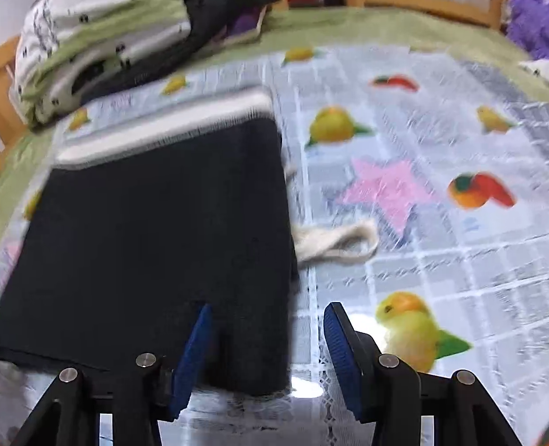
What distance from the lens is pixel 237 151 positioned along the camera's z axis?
0.662 ft

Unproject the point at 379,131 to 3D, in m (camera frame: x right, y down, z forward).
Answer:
(0.121, -0.107, 0.286)

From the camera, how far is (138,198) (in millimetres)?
205

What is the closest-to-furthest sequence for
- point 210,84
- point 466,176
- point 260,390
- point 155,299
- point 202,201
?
point 260,390 < point 155,299 < point 202,201 < point 466,176 < point 210,84

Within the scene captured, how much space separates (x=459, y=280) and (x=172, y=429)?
0.23 metres

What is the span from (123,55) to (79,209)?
474 mm

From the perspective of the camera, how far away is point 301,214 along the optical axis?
9.26 inches

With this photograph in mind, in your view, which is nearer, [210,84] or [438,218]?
[438,218]

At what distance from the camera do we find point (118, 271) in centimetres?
17.2

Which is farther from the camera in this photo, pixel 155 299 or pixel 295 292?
pixel 295 292

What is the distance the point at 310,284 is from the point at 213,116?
166 mm

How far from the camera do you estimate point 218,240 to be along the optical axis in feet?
0.56

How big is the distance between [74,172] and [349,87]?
385 millimetres

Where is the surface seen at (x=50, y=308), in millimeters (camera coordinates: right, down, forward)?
(-187, 68, 161)

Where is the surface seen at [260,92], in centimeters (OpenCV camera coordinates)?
(-1.2, -12.1, 23.0)

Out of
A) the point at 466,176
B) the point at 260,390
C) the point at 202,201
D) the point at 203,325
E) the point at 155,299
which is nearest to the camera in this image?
the point at 203,325

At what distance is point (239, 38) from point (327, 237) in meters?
0.61

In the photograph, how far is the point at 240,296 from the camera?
15.2 centimetres

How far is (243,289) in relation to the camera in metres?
0.15

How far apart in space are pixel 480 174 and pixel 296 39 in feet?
1.77

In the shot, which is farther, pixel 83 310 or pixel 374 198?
pixel 374 198

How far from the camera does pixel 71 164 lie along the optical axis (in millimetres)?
261

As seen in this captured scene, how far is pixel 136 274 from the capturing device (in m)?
0.17
